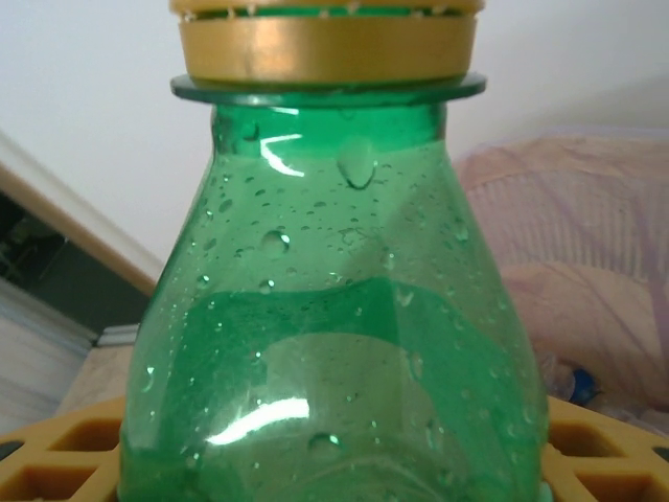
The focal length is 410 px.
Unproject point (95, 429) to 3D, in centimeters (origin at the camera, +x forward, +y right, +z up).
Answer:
(6.4, -3.7, -2.8)

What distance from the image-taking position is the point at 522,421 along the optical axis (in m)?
0.056

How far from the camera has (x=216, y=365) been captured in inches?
2.01

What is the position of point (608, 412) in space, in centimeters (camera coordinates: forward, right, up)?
(34.1, 23.1, -13.7)

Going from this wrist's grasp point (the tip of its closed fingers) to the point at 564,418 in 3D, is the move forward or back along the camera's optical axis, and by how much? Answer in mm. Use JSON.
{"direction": "back", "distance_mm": 29}

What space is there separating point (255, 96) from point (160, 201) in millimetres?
605

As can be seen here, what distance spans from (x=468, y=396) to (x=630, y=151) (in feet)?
0.671

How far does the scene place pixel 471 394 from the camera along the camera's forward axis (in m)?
0.053

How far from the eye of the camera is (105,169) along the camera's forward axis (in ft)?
1.880

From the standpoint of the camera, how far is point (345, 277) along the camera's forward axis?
0.172ft

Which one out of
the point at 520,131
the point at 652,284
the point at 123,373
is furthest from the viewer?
the point at 123,373

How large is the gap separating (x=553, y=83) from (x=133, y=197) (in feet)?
1.824

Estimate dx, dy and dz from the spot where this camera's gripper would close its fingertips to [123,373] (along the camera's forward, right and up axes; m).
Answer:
(0.667, -0.388, -0.199)

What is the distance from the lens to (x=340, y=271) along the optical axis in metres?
0.053

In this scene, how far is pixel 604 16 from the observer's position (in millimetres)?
311

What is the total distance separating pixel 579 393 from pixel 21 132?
72.0 cm

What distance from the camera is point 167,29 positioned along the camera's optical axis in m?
0.390

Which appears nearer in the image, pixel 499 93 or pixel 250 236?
pixel 250 236

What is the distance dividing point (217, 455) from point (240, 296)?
0.063ft

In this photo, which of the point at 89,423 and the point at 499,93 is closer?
the point at 89,423

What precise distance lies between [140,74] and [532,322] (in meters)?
0.456

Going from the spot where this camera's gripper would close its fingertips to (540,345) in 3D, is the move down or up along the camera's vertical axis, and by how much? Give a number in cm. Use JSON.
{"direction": "down", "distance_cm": 5.0}

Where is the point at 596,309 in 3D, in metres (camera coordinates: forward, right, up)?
(0.298, 0.193, -0.044)

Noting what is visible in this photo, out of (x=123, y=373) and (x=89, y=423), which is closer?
(x=89, y=423)

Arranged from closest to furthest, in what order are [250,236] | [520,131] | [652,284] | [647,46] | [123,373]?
[250,236]
[652,284]
[647,46]
[520,131]
[123,373]

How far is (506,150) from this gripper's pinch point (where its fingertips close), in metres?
0.192

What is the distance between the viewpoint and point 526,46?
0.339 m
